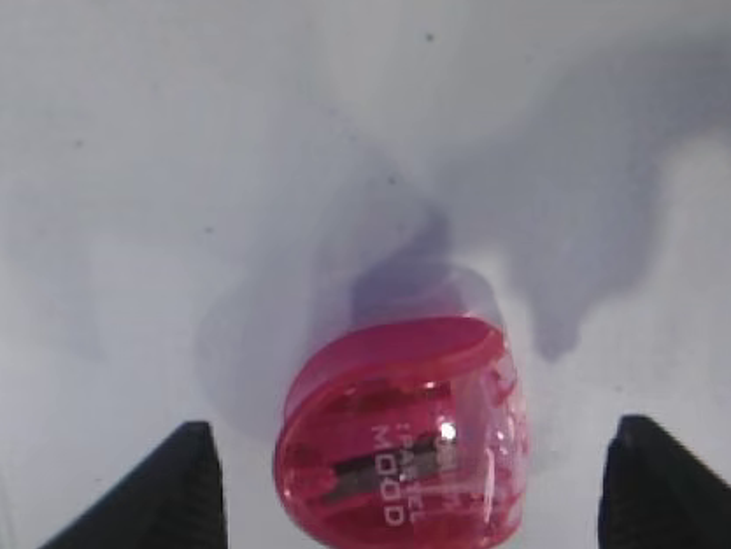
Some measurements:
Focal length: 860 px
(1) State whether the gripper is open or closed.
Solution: It's open.
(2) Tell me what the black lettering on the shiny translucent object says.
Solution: The lettering is pale, not black; it includes "MOOD".
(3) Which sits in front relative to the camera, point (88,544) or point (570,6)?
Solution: Point (88,544).
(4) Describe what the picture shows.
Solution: A shiny, translucent pinkish-red object with pale lettering sits on a whitish surface between two dark gripper fingertips, with soft shadows around it.
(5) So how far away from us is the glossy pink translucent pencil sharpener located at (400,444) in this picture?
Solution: Around 13.4 cm.
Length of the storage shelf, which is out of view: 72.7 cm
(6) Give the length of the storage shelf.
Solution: The storage shelf is 72.7 cm long.
